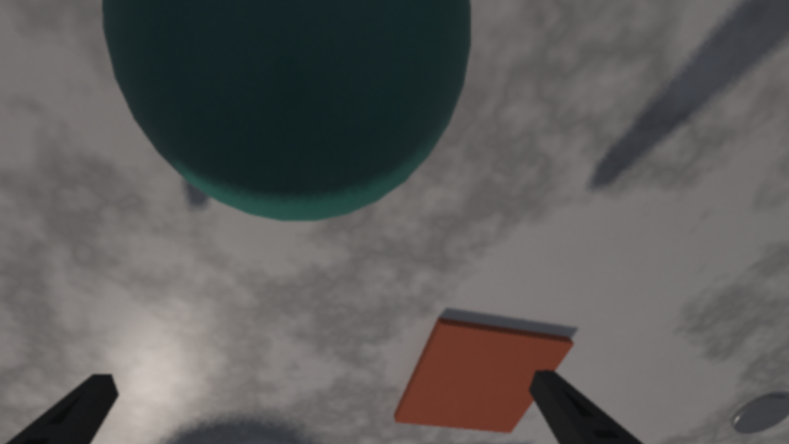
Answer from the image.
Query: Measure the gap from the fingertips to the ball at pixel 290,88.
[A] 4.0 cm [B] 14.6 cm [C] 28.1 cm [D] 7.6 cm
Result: D
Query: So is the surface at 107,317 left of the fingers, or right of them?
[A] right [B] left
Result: B
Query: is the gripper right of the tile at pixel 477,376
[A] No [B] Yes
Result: A
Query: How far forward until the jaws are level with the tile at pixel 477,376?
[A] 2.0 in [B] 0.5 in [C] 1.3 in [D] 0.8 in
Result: C
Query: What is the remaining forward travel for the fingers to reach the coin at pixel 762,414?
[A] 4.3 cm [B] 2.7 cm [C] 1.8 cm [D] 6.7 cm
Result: A
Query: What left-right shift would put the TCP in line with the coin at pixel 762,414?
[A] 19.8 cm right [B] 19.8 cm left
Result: A
